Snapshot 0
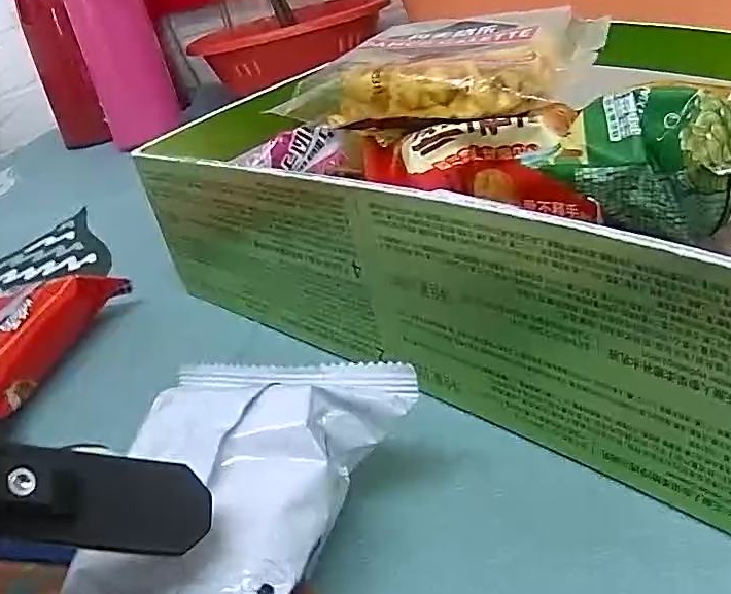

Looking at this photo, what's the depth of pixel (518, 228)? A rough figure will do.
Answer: Seen from the camera, pixel (518, 228) lies at a depth of 17 centimeters.
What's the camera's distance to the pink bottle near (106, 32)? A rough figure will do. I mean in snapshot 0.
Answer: The distance between the lens and the pink bottle near (106, 32) is 58 centimeters.
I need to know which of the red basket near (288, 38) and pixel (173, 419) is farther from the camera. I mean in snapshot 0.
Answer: Of the red basket near (288, 38) and pixel (173, 419), the camera is farther from the red basket near (288, 38).
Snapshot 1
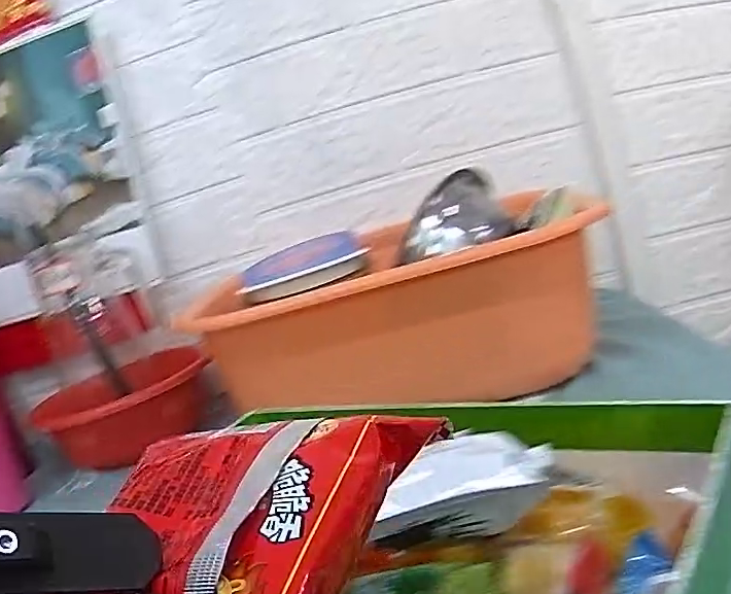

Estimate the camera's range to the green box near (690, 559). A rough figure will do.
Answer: The green box near (690, 559) lies at roughly 21 centimeters from the camera.
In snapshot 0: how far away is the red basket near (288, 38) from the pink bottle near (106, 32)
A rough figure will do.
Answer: From the pink bottle near (106, 32) to the red basket near (288, 38) it is 15 centimeters.
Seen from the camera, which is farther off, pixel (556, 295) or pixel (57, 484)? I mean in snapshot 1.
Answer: Between pixel (57, 484) and pixel (556, 295), the one that lies farther from the camera is pixel (57, 484).
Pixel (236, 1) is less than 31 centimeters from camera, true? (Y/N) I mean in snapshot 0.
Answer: N.
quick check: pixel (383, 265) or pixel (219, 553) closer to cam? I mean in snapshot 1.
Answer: Of pixel (383, 265) and pixel (219, 553), the camera is closer to pixel (219, 553).
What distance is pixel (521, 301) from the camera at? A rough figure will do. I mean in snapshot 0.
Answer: The distance between the lens and pixel (521, 301) is 18 centimeters.
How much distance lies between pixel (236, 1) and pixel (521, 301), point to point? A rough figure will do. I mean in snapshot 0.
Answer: A straight line from pixel (236, 1) to pixel (521, 301) would be 60 centimeters long.
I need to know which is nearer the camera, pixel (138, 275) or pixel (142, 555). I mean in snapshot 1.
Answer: Weighing pixel (138, 275) against pixel (142, 555) for camera distance, the nearer is pixel (142, 555).
